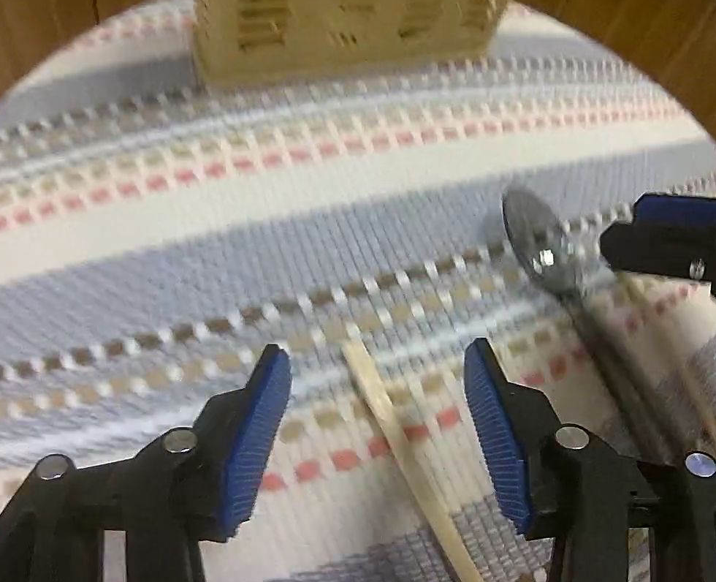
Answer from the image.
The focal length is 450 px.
3D distance between point column 625, row 580 and point column 362, row 512 (centimeters): 10
camera-to-point column 347, row 390 distance (centimeters): 15
camera depth of point column 606, row 330 (centimeters): 18
point column 67, row 349 distance from lens (centimeters): 14
point column 353, row 254-point column 625, row 580 closer to camera: point column 625, row 580
Euclidean point column 67, row 349–point column 660, row 324 (centimeters): 26
range to point column 660, row 324 (centimeters): 19
point column 362, row 512 camera depth (centimeters): 13
